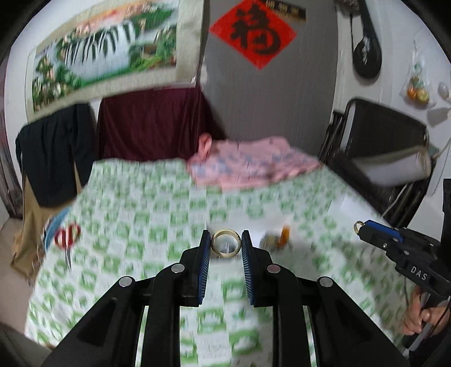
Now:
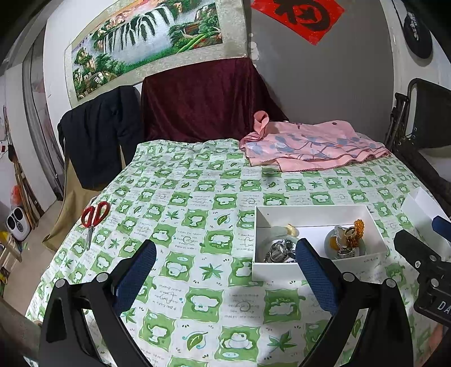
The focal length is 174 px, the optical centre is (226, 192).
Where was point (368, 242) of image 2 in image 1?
[293, 243]
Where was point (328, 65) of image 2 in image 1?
[270, 88]
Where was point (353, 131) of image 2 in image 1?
[288, 148]
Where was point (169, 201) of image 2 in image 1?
[133, 221]
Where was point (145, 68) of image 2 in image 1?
[101, 85]
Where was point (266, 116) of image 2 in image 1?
[210, 138]
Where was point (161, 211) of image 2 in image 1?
[129, 230]
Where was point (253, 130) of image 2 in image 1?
[197, 151]
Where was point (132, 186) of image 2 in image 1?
[96, 207]
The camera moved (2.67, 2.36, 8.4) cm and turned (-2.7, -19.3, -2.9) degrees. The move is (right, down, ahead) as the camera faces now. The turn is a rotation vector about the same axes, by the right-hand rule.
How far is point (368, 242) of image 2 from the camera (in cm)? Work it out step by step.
Match in image 1: (293, 243)
Lens distortion: too large to triangulate
Depth by eye ≈ 18.8 cm
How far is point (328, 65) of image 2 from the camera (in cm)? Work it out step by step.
Match in image 1: (270, 88)
Lens distortion: too large to triangulate
Depth by eye ≈ 51.6 cm
